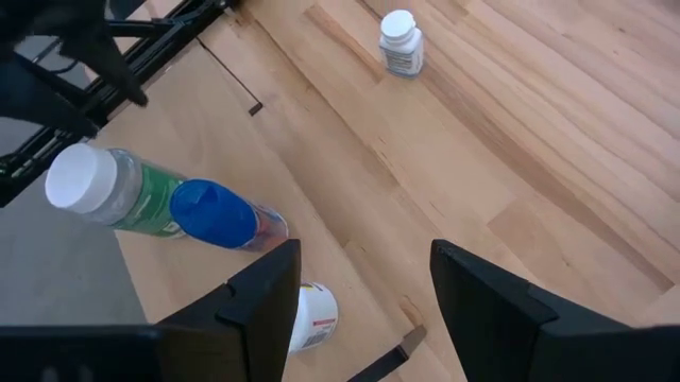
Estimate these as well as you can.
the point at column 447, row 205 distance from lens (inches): 17
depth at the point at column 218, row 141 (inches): 14
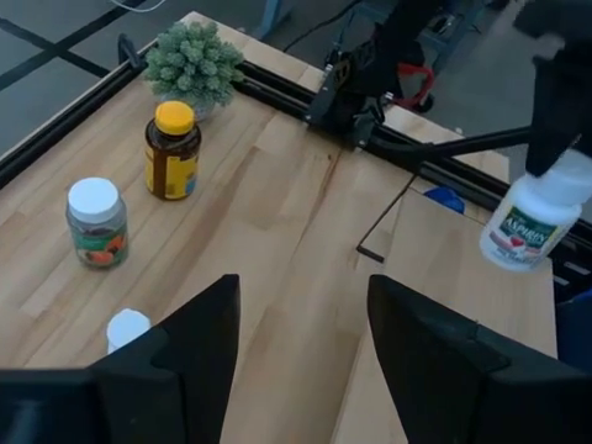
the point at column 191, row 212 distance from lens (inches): 23
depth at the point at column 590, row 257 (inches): 30
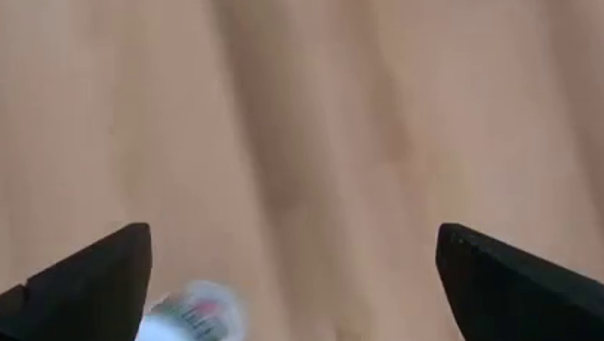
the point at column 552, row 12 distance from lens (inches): 14
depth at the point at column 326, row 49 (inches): 15
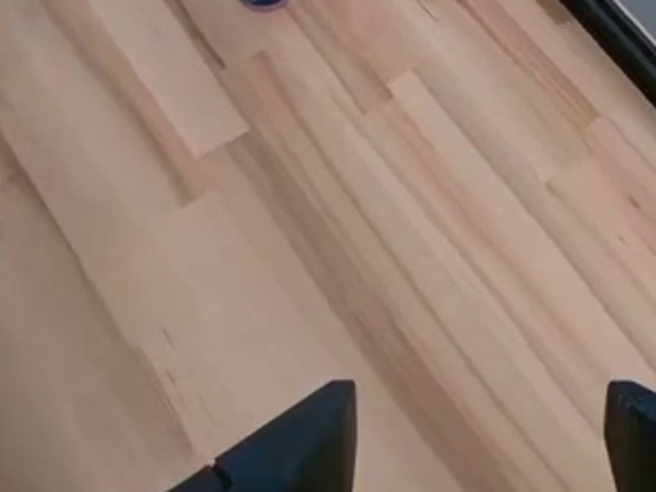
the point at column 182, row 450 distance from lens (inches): 15
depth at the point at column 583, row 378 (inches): 15
